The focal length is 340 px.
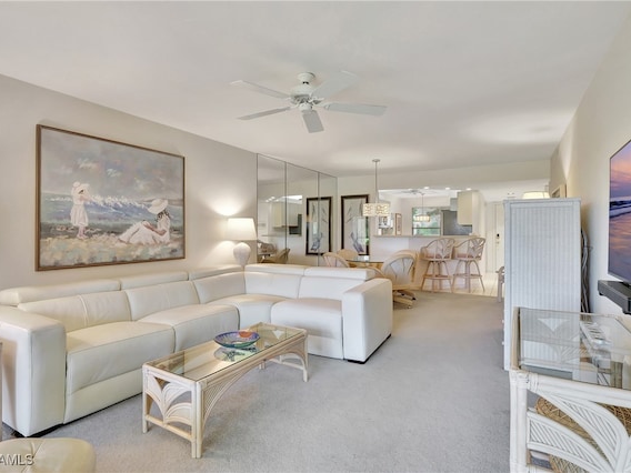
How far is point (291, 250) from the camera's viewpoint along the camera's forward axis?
20.1ft

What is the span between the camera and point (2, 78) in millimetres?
2585

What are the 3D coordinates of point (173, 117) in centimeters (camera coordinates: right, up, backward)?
(-148, 125, -358)

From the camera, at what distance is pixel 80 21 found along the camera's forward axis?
1.93m

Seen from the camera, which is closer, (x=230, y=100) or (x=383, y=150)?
(x=230, y=100)

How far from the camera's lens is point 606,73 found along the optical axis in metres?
2.33

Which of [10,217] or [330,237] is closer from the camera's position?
[10,217]

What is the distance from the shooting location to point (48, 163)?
9.38ft

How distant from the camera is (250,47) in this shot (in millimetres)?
2199

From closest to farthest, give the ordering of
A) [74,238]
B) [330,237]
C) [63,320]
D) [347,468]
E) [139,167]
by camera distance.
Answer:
[347,468] < [63,320] < [74,238] < [139,167] < [330,237]

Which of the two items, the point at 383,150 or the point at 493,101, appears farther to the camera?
the point at 383,150

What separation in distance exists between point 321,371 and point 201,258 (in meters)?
2.27

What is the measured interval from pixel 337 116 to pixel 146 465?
3204 mm

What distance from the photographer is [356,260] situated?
231 inches

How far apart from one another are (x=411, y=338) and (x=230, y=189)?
3.05 m

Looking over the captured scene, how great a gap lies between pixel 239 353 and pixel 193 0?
207 cm

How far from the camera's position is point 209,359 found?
7.33 feet

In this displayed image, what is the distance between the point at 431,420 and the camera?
2.14 meters

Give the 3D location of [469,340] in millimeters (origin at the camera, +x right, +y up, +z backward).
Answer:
(1659, -1122, -3732)

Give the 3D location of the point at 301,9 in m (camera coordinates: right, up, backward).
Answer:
(-0.08, 1.21, -1.83)

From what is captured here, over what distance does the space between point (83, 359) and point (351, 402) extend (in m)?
1.73

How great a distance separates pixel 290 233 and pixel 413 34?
431 centimetres

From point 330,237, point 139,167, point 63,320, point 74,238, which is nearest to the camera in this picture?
point 63,320
